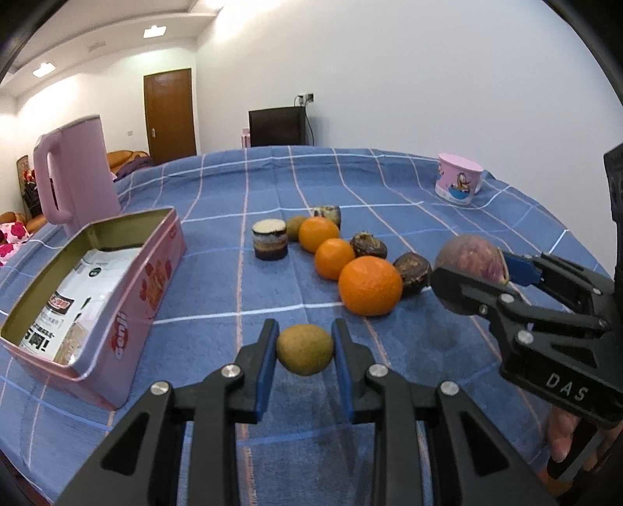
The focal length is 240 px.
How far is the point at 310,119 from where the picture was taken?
1556mm

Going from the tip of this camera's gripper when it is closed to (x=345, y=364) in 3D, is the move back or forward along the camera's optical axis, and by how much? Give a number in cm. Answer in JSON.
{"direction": "back", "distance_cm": 4.7}

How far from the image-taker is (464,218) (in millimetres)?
329

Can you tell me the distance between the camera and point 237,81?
207.1 centimetres

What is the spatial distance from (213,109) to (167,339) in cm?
377.1

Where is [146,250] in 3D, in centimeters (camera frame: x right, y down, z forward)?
(-12.6, -1.2, 15.9)

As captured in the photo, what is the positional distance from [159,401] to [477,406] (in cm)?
10.3

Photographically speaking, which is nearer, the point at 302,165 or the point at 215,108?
the point at 302,165

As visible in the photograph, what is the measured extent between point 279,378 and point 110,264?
0.244 meters

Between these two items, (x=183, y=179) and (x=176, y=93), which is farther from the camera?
(x=176, y=93)

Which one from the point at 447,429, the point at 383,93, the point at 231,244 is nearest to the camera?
the point at 447,429

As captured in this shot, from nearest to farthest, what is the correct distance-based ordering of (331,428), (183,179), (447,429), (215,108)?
(447,429) → (331,428) → (183,179) → (215,108)

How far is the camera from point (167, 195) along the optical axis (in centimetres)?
38.3

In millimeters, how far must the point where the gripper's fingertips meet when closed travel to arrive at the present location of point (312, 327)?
24

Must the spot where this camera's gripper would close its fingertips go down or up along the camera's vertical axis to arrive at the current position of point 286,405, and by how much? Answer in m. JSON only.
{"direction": "down", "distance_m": 0.040}

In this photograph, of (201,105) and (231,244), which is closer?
(231,244)

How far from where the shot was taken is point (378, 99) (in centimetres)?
106.5

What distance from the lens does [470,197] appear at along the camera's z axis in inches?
15.08

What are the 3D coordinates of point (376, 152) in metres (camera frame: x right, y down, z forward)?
(0.156, -0.246, 0.460)

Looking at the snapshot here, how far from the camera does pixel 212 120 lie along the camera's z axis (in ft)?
9.602

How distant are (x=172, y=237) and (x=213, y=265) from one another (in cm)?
5.1

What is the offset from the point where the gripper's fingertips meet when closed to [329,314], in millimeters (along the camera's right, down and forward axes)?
(18, 0, 37)

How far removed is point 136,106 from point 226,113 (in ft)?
6.189

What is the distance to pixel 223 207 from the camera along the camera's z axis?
33.4 cm

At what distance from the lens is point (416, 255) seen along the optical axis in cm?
19.0

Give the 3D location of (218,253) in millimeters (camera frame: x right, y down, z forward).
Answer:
(-88, -13, 233)

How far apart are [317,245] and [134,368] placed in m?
0.184
